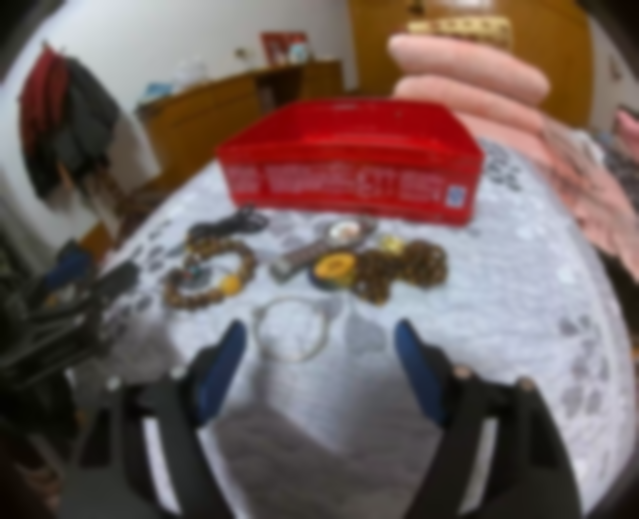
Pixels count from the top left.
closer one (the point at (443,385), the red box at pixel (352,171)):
point at (443,385)
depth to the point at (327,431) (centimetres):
9.9
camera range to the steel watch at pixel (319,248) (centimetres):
18.2
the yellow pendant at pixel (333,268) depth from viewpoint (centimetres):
16.4
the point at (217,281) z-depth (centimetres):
17.8
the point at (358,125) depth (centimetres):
34.9
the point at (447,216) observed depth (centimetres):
18.4
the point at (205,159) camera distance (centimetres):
142.4
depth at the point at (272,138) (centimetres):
30.8
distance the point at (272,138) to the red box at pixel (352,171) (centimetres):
18.3
